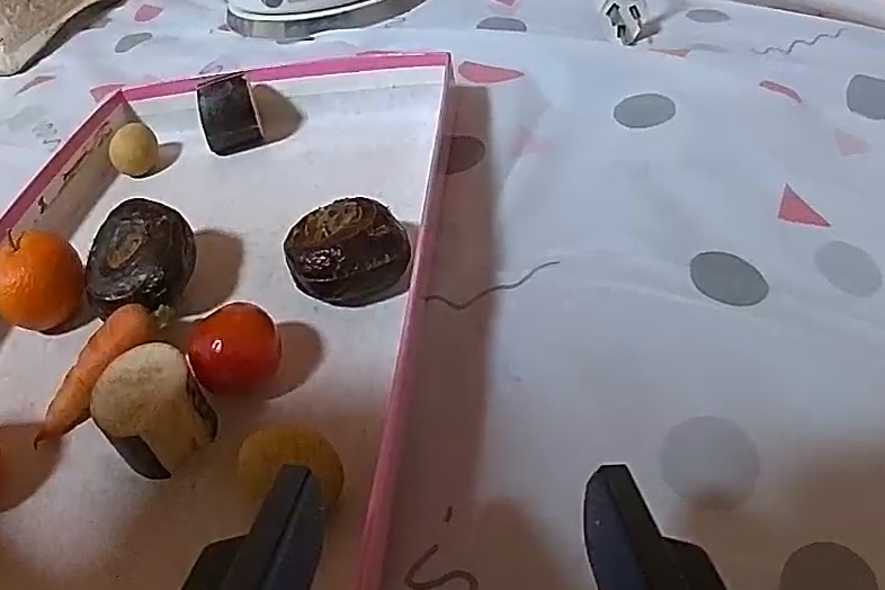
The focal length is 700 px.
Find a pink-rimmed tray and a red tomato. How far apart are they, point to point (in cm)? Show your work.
Pink-rimmed tray: pixel (414, 287), depth ~ 20.1 cm
Red tomato: pixel (234, 346), depth ~ 19.6 cm
Gap in the image plane ~ 5.5 cm
Depth gap = 20.1 - 19.6 = 0.5 cm
Straight-line distance = sqrt(gap in the image plane**2 + depth gap**2) = sqrt(5.5**2 + 0.5**2) = 5.5 cm
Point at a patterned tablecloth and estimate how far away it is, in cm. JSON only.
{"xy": [863, 298], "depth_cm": 22.6}
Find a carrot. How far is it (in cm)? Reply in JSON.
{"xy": [97, 368], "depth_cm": 20.2}
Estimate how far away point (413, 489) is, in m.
0.184
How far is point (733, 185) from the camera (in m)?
0.274
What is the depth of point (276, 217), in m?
0.274
